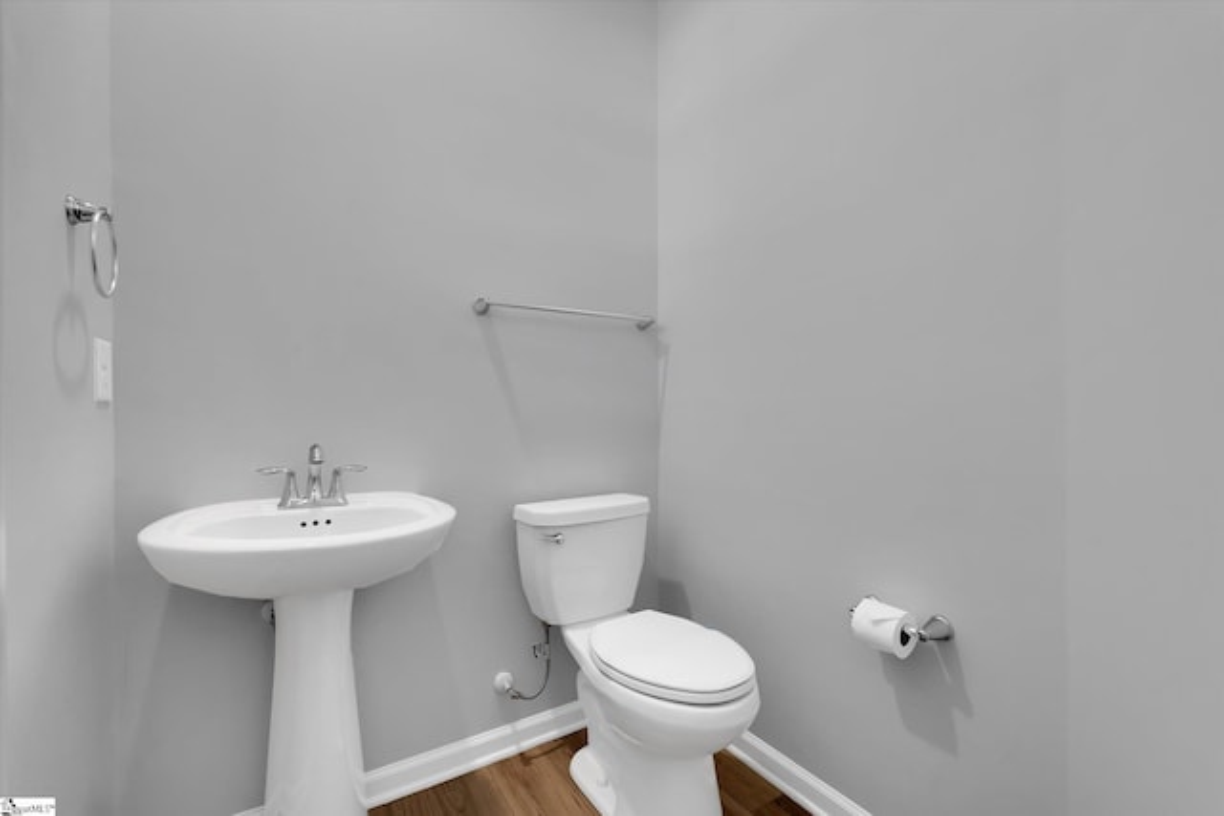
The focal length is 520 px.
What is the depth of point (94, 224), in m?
0.923
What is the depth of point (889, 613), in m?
1.101
